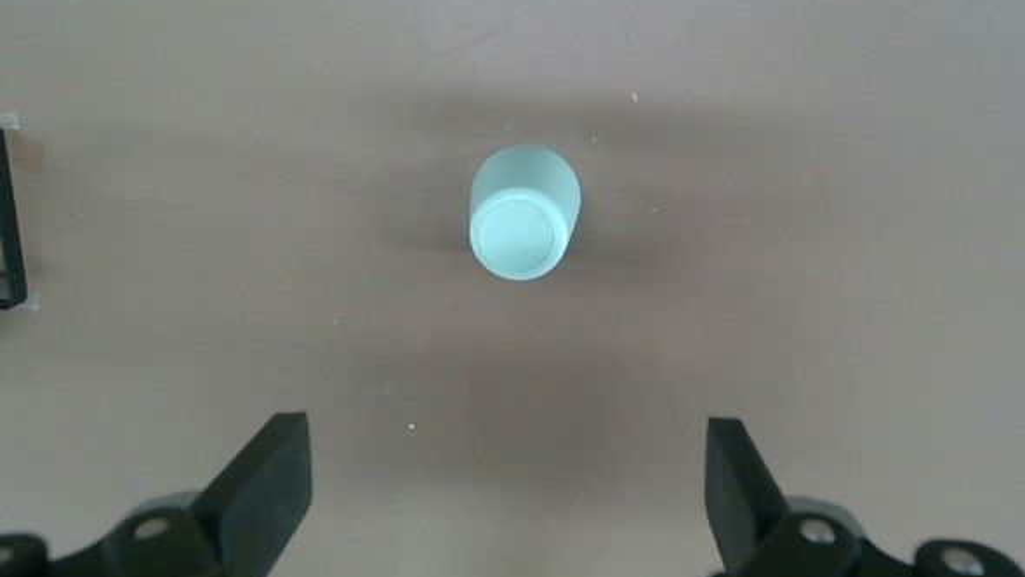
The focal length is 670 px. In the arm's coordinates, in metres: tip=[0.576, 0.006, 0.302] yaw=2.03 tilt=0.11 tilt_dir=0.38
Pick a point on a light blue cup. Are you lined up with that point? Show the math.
Light blue cup: at (527, 195)
Spot straight below the gripper: (540, 206)
Error right in the image ≈ -0.007 m
Error up in the image ≈ 0.007 m
Image right, in the arm's axes = (cos(yaw), sin(yaw)) = (cos(2.03), sin(2.03)) = (-0.443, 0.896)
Image up, in the arm's axes = (-sin(yaw), cos(yaw)) = (-0.896, -0.443)
Move = error right * image right + error up * image up = -0.007 * (-0.443, 0.896) + 0.007 * (-0.896, -0.443) = (-0.003, -0.009) m
New position = tip + move = (0.576, 0.006) + (-0.003, -0.009) = (0.573, -0.003) m
Distance to move = sqrt((-0.003)^2 + (-0.009)^2) = 0.009 m
Lined up (within 0.02 m)? 0.009 < 0.02, so yes
